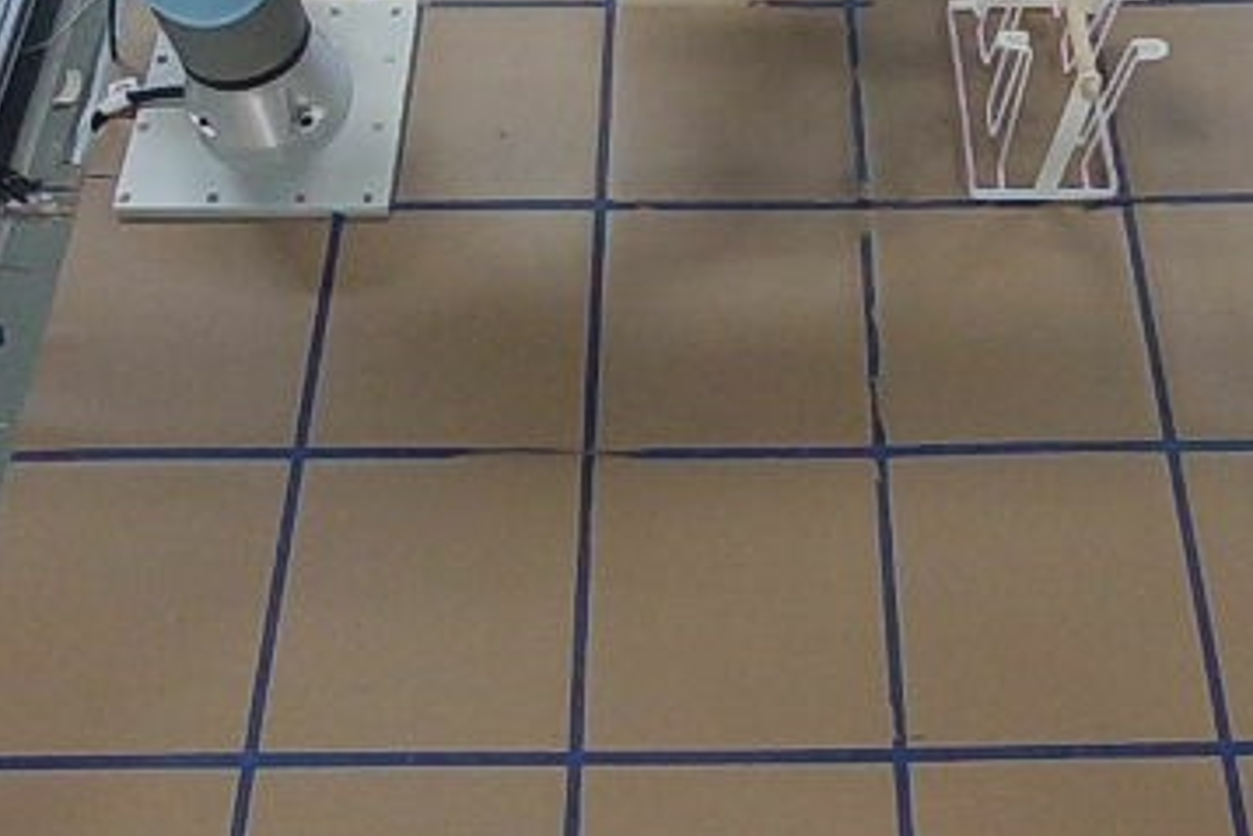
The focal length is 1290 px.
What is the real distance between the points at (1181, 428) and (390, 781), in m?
0.678
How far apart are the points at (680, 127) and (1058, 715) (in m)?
0.607
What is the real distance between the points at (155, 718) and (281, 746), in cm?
9.8
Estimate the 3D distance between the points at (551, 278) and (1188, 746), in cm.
63.3
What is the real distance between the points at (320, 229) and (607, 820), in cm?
57.5
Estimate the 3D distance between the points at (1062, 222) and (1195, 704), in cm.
42.2
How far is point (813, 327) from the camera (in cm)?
111.7
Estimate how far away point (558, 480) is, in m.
1.053
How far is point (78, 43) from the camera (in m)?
2.307
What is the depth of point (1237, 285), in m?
1.134
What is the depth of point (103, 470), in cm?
105.7
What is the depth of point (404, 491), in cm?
105.0
